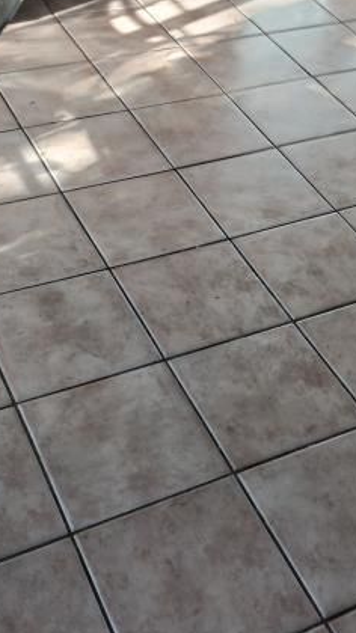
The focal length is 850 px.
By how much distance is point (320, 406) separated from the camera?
180 centimetres

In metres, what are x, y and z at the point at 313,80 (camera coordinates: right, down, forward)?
(0.46, -0.80, 2.93)

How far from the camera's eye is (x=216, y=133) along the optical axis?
264 cm

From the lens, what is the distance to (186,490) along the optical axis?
63.9 inches

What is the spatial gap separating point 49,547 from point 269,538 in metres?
0.40

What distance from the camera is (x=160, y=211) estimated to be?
2317 millimetres

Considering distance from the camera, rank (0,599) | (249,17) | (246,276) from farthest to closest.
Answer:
(249,17) > (246,276) > (0,599)

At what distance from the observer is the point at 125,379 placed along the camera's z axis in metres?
1.84

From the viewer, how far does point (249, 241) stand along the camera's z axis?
7.32 ft

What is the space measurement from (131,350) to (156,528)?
18.8 inches

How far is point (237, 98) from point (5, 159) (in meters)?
0.81

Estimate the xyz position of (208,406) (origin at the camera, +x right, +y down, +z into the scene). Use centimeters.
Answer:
(7, 19, 179)

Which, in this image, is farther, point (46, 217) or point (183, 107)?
point (183, 107)

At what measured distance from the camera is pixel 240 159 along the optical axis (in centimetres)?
254

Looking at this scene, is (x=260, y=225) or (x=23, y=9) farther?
(x=23, y=9)

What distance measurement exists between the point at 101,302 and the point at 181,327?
0.20 m

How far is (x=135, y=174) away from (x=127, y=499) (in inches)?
44.7

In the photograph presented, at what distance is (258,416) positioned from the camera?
177cm

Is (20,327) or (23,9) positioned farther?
(23,9)

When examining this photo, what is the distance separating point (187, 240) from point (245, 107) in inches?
29.3

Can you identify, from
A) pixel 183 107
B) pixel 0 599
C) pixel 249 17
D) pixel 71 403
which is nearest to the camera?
pixel 0 599

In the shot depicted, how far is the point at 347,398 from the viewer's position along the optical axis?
182 cm

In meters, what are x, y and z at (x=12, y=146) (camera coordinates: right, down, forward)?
(-0.48, -0.49, 2.53)
